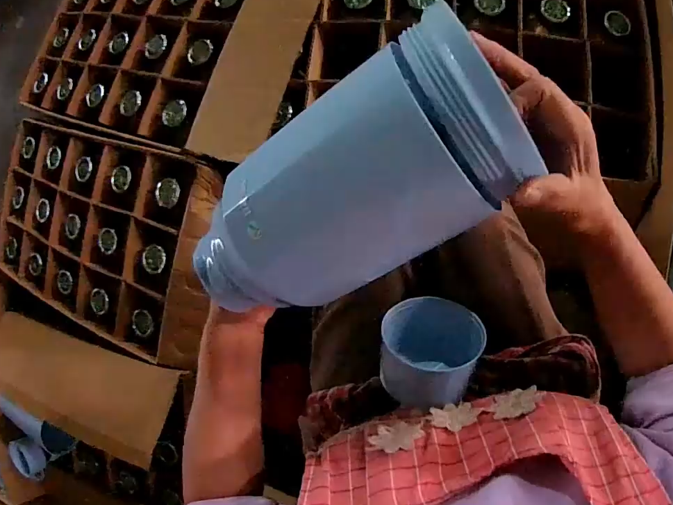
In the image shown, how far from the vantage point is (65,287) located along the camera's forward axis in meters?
0.77

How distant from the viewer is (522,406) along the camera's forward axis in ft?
0.94

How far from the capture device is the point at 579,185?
0.23 metres

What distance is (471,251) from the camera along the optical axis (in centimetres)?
39.8

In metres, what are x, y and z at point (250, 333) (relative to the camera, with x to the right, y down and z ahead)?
(-0.078, 0.072, 0.379)

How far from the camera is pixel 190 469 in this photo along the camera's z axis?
35.0cm

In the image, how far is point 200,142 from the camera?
0.67m

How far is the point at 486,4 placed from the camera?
1.915 feet

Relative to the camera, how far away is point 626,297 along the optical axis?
28.7 cm

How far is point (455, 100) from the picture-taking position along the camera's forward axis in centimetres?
20.8
